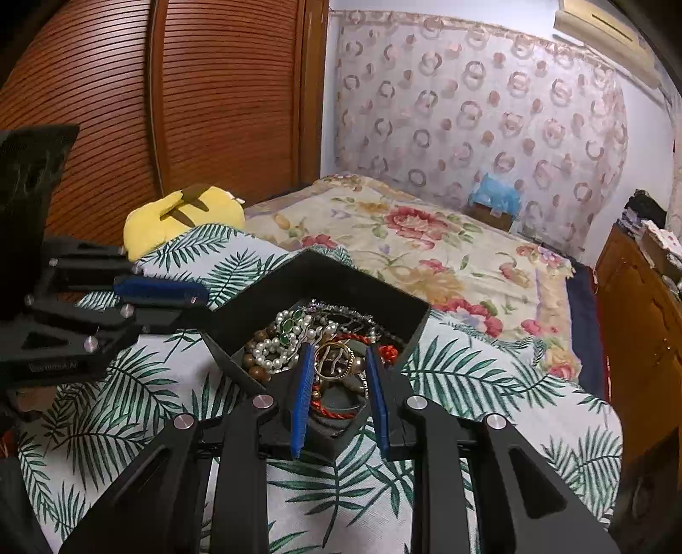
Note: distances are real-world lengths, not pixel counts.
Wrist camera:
Operator: dist the point at <545, 226> to the point at <419, 442>? Tell me briefly.
Robot: About 2054 millimetres.
Operator: Can you tell if the point at <319, 494> is closer to the camera than the point at <551, 287>? Return a boolean.
Robot: True
Operator: Checking: how far is the point at <359, 120> from the point at <198, 115>? Tell me briefly.
Robot: That's roughly 1498 millimetres.
Operator: Can you tell me whether the point at <419, 442> or the point at <359, 120> is closer to the camera? Tell me briefly.
Robot: That would be the point at <419, 442>.
Operator: Depth comparison between the point at <198, 115> and the point at <545, 226>: which is farther? Tell me briefly.
Robot: The point at <545, 226> is the more distant one.
Operator: Where along the depth axis is the point at <341, 374>, counting from the camera? Tell me briefly.
Robot: 186 millimetres from the camera.
